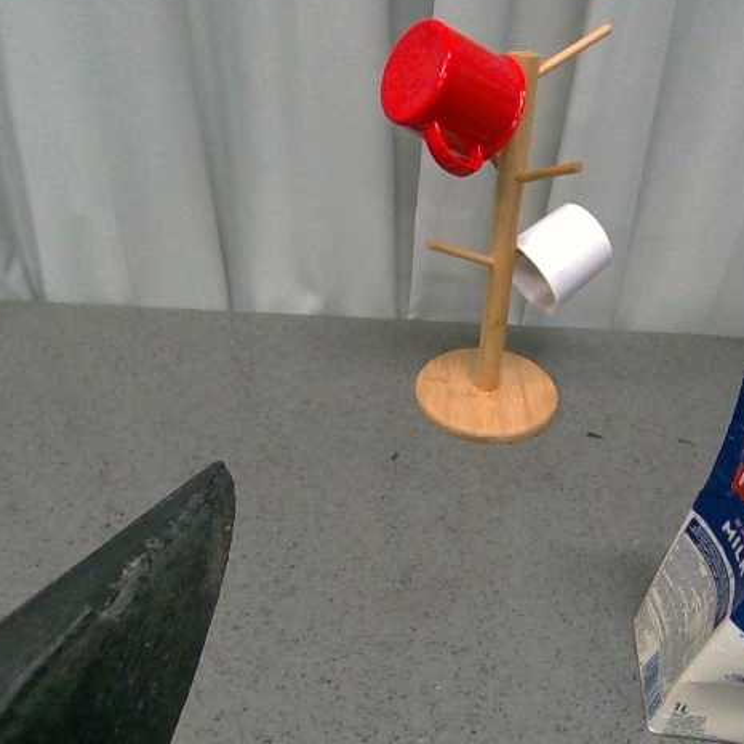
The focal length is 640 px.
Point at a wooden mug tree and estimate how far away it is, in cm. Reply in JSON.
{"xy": [484, 392], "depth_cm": 57.8}
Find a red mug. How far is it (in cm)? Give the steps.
Position in the image: (455, 92)
Endpoints: (385, 67), (513, 131)
Size in pixels = sqrt((513 - 385)**2 + (131 - 67)**2) = 143 px
Real size ~ 9.1 cm
Distance from the camera = focal length * real size / size in pixels = 640 * 9.1 / 143 = 40.7 cm
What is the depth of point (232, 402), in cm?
56.7
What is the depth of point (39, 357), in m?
0.608
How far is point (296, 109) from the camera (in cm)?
58.9
